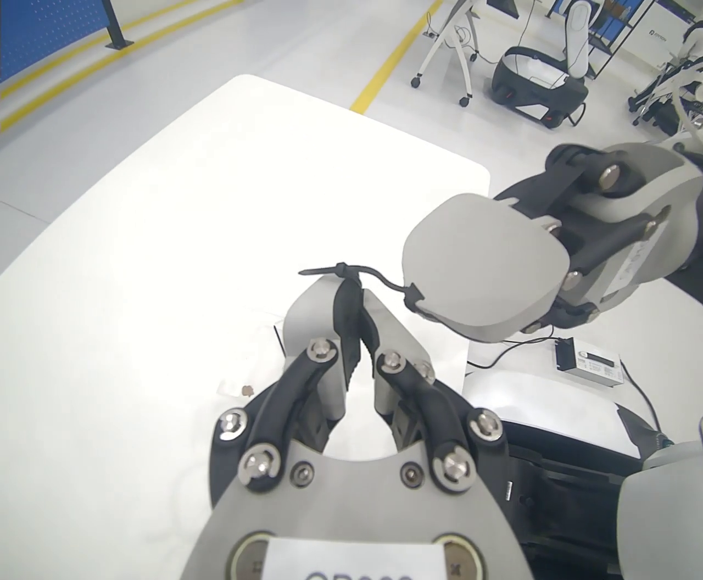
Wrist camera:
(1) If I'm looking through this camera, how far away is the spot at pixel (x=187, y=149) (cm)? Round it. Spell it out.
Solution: forty-three centimetres
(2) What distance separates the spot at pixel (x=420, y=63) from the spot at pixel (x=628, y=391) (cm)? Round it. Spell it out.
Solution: two hundred seventy-nine centimetres
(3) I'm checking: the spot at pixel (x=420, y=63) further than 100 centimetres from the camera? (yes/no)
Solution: yes
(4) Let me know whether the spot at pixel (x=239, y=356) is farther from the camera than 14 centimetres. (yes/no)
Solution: yes
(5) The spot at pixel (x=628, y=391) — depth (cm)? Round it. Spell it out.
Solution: one hundred eleven centimetres
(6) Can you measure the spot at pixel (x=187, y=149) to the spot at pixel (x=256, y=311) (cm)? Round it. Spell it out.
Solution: thirty-three centimetres
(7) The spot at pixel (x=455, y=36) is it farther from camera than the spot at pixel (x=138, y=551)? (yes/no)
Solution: yes
